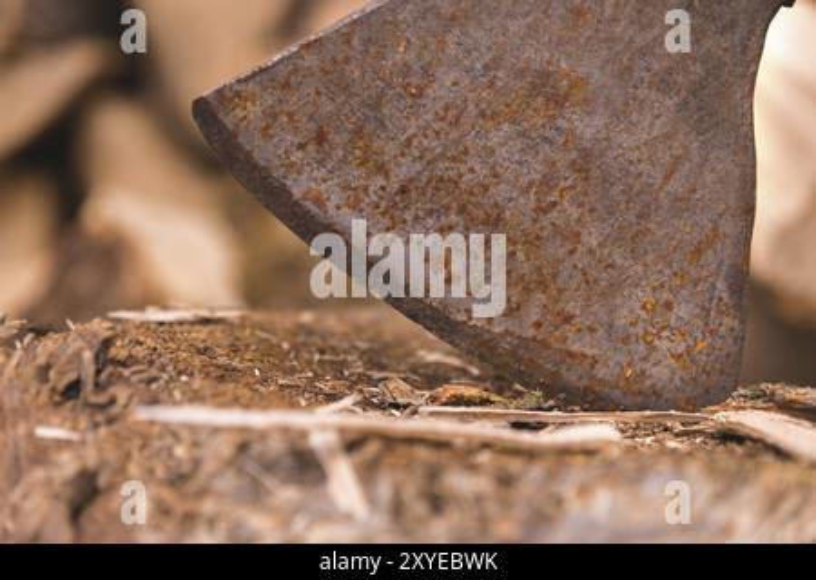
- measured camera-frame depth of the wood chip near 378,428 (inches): 10
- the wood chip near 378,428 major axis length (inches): 4
